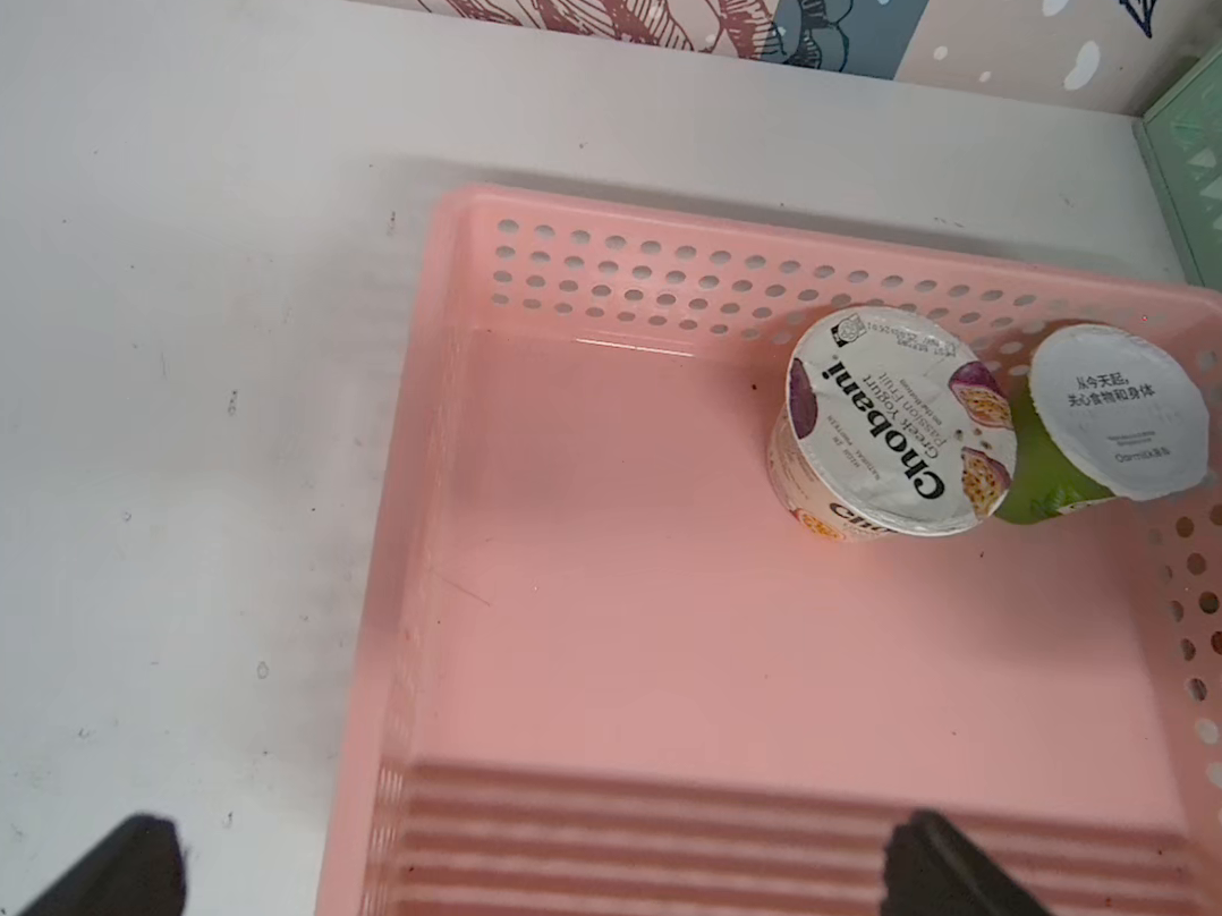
Q: Which half of the frame is the worse place to drop a tool that must not touch the white-lidded green cup, right or left?
A: right
Q: Seen from the reverse side of a transparent slide of this photo, which side of the Chobani yogurt is the white-lidded green cup on: left or right?
A: left
Q: Is the left half of the image free of the Chobani yogurt?
A: yes
